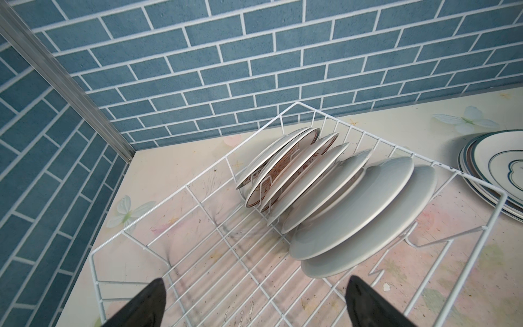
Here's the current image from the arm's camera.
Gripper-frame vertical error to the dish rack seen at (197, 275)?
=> 21.0 cm down
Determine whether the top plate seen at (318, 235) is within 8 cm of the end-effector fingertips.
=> Nope
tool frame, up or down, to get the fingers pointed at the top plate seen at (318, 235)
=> Down
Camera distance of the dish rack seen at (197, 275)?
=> About 33.6 cm
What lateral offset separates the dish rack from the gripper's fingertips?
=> 10.1 cm left
